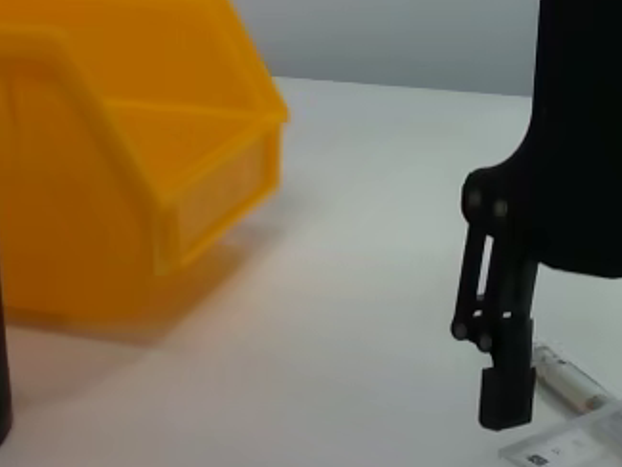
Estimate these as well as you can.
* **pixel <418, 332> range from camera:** 465 mm.
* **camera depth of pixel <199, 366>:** 438 mm.
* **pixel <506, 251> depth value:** 310 mm.
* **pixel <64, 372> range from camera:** 435 mm.
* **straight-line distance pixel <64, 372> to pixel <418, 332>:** 136 mm.
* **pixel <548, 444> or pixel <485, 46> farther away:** Pixel <485, 46>.
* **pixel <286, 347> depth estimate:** 453 mm.
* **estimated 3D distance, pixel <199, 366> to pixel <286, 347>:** 35 mm.
